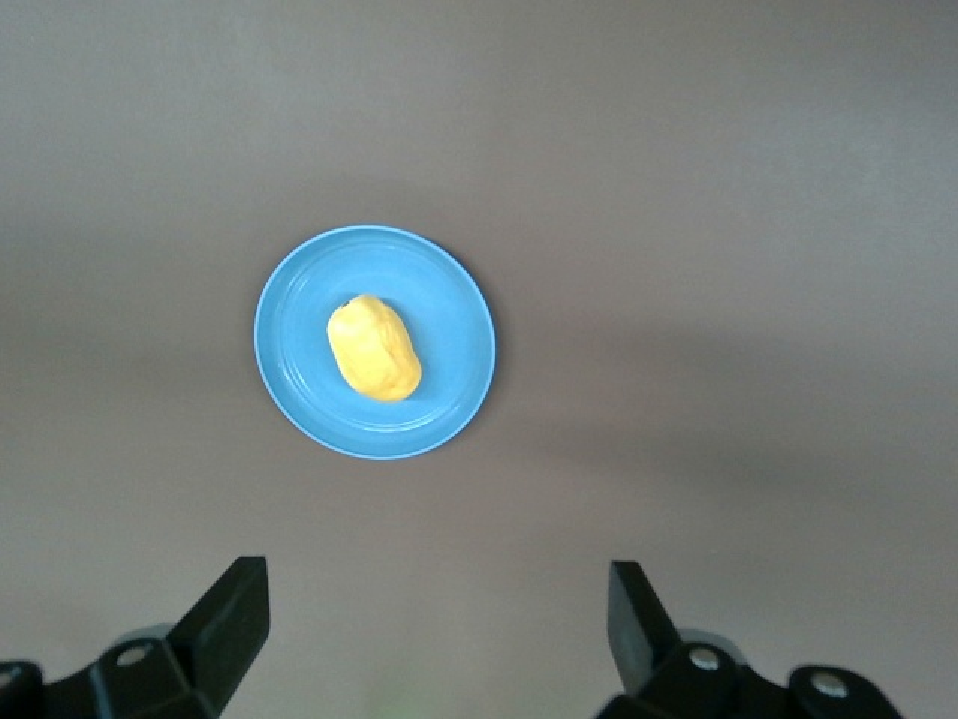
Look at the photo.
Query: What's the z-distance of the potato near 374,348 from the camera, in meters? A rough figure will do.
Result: Around 0.44 meters.
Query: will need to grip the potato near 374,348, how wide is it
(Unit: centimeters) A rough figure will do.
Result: 6 centimeters
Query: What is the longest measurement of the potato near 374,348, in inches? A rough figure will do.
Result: Around 3 inches, longest side.
